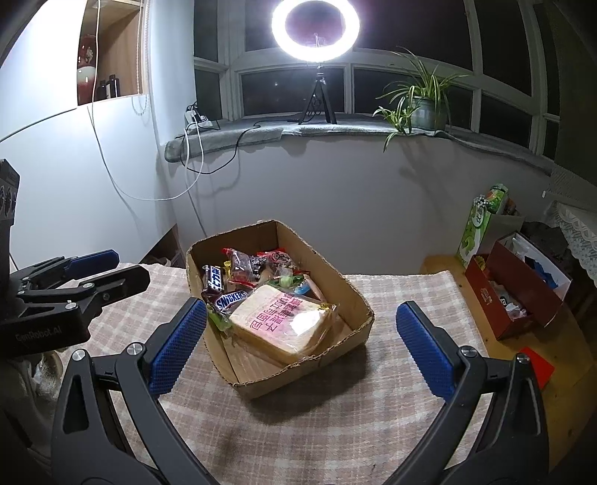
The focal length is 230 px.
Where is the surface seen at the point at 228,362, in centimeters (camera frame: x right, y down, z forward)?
(-8.4, 14.8, 23.0)

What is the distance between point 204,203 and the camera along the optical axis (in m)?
0.762

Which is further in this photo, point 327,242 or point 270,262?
point 327,242

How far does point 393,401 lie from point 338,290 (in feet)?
0.509

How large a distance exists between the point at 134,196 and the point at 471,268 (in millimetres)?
1124

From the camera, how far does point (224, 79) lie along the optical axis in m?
1.101

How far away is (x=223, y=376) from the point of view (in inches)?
6.51

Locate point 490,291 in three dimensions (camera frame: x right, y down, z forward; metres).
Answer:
(0.563, 0.167, 0.492)

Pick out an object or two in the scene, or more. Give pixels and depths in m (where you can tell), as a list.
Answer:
- ring light [315, 29]
- wrapped bread loaf [283, 324]: 0.241 m
- shallow cardboard box [358, 298]: 0.247 m
- green carton [481, 227]: 0.584 m
- checked cloth [410, 291]: 0.320 m

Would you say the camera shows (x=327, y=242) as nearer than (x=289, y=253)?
No

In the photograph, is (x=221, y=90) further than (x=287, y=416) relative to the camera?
Yes

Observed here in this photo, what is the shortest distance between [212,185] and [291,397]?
0.686 metres

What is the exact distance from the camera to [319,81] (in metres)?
0.584

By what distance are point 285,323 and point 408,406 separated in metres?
0.170

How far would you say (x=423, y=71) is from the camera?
1.604 ft

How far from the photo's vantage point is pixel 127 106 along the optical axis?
18.31 inches

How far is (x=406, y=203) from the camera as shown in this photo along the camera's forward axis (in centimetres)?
67.3

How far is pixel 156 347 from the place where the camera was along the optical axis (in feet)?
0.216
